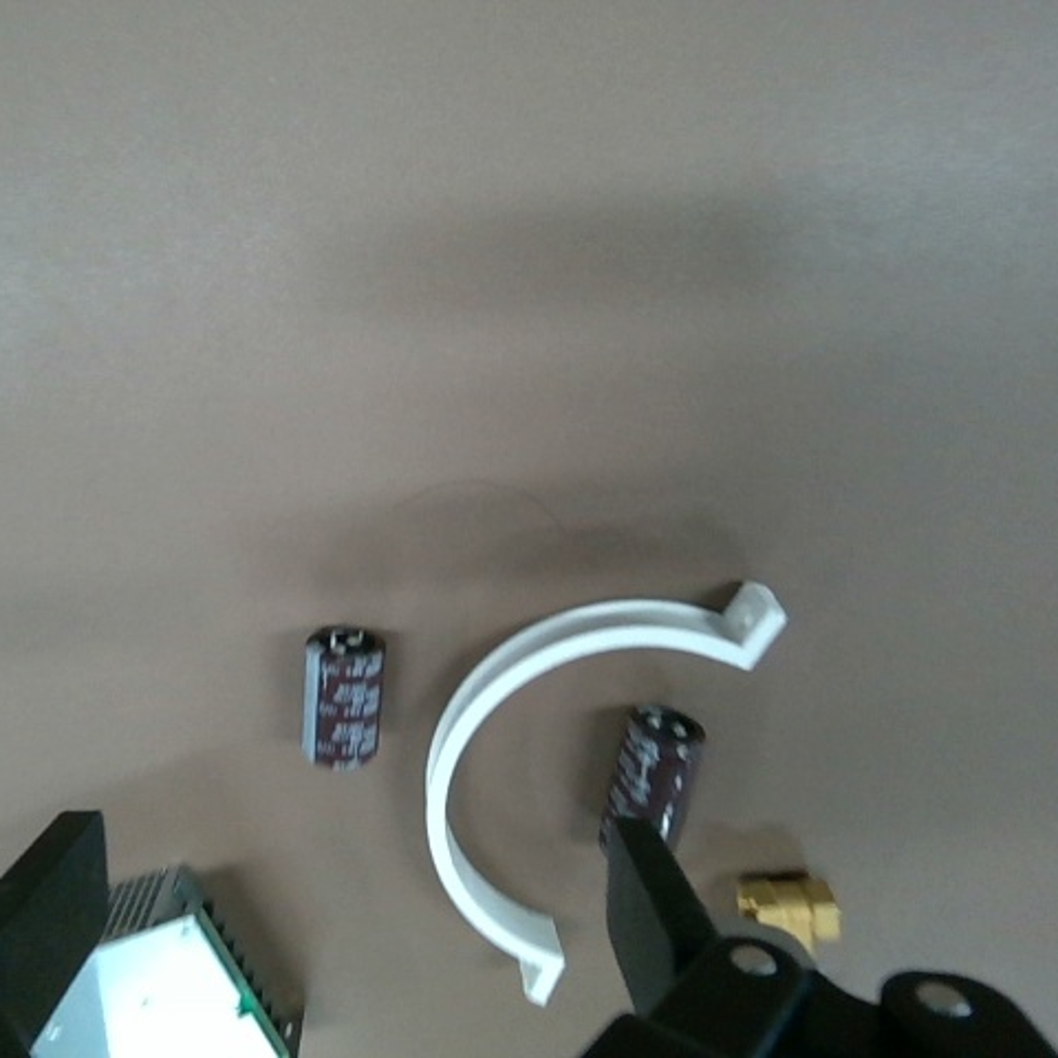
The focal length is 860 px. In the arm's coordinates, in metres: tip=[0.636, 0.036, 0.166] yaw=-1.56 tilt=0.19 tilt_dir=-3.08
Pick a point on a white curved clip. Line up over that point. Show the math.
White curved clip: pixel (735, 638)
Where the gripper would land: (378, 580)
Gap right in the picture ≈ 0.133 m
Gap up in the picture ≈ -0.020 m
Picture right, in the arm's axes = (cos(yaw), sin(yaw)) = (cos(-1.56), sin(-1.56)) = (0.011, -1.000)
Picture up, in the arm's axes = (-sin(yaw), cos(yaw)) = (1.000, 0.011)
Move = gap right · picture right + gap up · picture up = 0.133 · (0.011, -1.000) + (-0.020) · (1.000, 0.011) = (-0.019, -0.133) m
Goal = tip + move = (0.636, 0.036) + (-0.019, -0.133) = (0.617, -0.097) m
Distance to move = √((-0.019)² + (-0.133)²) = 0.134 m
Lined up before moving (within 0.02 m)? 0.134 ≥ 0.02, so no
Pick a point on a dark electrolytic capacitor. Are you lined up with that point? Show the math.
Dark electrolytic capacitor: pixel (342, 655)
Where the gripper would land: (378, 580)
Gap right in the picture ≈ -0.013 m
Gap up in the picture ≈ -0.020 m
Picture right, in the arm's axes = (cos(yaw), sin(yaw)) = (cos(-1.56), sin(-1.56)) = (0.011, -1.000)
Picture up, in the arm's axes = (-sin(yaw), cos(yaw)) = (1.000, 0.011)
Move = gap right · picture right + gap up · picture up = -0.013 · (0.011, -1.000) + (-0.020) · (1.000, 0.011) = (-0.020, 0.013) m
Goal = tip + move = (0.636, 0.036) + (-0.020, 0.013) = (0.616, 0.049) m
Distance to move = √((-0.020)² + 0.013²) = 0.024 m
Lined up (within 0.02 m)? 0.024 ≥ 0.02, so no
